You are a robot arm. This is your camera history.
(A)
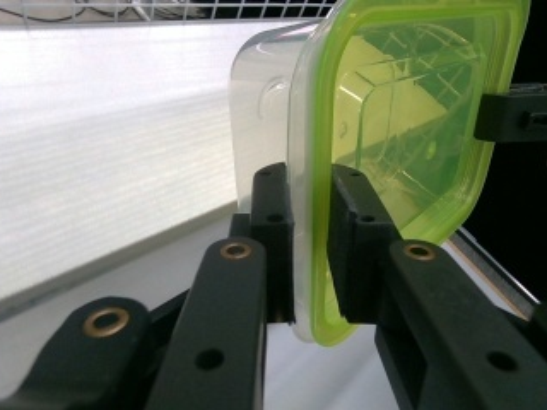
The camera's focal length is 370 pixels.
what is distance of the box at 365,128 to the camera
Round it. 17 cm
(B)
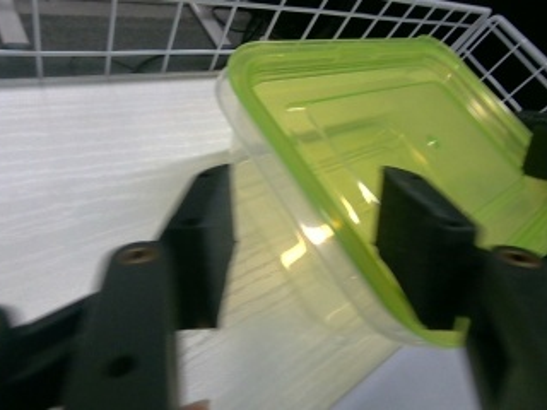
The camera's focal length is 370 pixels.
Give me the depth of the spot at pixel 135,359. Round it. 5 cm
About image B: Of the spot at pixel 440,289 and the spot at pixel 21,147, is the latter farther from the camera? yes
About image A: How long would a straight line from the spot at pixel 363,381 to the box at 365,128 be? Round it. 29 cm
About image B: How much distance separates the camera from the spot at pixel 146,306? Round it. 6 cm
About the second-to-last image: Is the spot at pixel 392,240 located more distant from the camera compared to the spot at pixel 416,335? yes
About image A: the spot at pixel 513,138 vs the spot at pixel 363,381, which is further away the spot at pixel 363,381
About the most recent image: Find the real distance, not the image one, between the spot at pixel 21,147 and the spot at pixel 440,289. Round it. 13 cm
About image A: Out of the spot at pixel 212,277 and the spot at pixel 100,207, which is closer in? the spot at pixel 212,277
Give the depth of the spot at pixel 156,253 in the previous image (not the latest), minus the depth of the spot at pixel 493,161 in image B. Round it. 18 cm
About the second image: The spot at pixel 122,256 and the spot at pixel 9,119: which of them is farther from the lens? the spot at pixel 9,119
